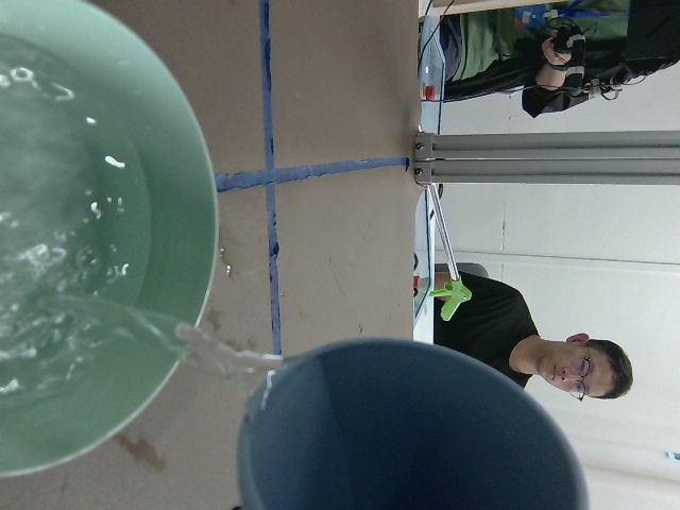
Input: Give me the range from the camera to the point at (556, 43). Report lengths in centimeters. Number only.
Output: 137.1
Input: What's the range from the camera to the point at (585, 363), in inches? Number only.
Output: 58.0
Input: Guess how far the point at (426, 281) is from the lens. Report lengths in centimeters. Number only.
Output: 114.1
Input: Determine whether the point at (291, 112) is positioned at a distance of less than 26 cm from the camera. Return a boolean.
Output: false
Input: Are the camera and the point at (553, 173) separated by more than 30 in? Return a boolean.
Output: false
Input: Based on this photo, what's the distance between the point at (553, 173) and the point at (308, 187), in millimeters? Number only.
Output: 357
